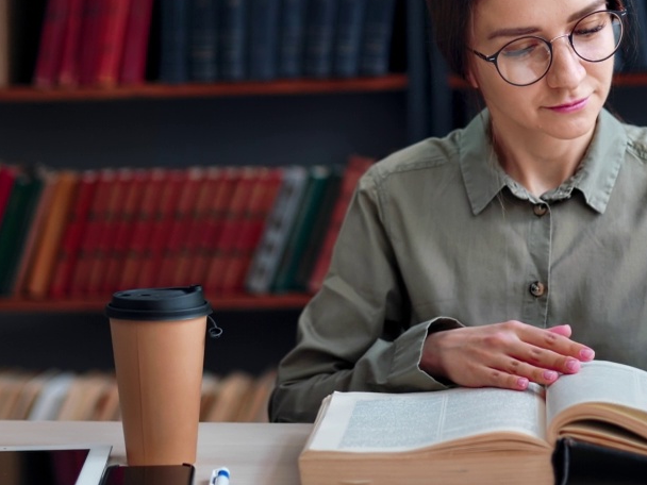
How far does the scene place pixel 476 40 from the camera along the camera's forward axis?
1335 mm

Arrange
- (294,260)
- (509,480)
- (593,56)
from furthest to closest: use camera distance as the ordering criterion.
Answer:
(294,260) > (593,56) > (509,480)

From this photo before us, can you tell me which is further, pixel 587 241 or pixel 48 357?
pixel 48 357

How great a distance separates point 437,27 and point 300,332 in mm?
416

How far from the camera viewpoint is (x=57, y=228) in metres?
2.42

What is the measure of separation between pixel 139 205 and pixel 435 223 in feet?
3.60

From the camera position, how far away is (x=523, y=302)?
4.55 ft

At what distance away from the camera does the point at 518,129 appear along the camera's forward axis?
1.40 m

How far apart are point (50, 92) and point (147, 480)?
152 centimetres

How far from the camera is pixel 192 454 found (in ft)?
3.41

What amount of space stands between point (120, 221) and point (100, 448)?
1.35 meters

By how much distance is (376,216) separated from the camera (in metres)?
1.46

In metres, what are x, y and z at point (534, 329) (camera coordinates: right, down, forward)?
(0.20, 0.08, 1.09)

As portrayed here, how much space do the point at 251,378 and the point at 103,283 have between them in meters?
0.42

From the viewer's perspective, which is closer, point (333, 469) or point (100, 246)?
point (333, 469)

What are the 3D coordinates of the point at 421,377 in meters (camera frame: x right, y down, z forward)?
(0.10, 0.14, 1.18)

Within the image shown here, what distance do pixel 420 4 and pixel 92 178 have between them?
77 centimetres

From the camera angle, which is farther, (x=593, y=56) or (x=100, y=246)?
(x=100, y=246)

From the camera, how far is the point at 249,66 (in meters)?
2.31

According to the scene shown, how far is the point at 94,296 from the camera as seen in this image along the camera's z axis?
2391 millimetres

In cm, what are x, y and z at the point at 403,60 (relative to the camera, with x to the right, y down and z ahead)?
(16, -37, 236)

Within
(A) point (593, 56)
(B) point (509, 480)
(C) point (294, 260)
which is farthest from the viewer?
(C) point (294, 260)

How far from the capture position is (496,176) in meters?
1.40
